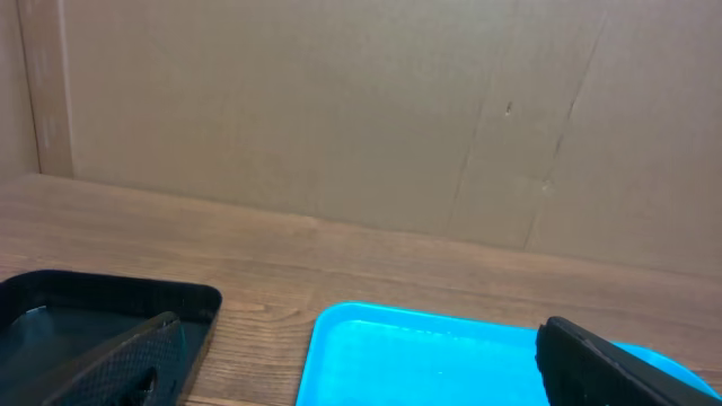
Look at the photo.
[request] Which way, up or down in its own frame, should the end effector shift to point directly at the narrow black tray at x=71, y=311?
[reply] down
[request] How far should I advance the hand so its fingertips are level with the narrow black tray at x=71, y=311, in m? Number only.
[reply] 0.193
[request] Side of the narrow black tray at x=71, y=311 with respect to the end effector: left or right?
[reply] left
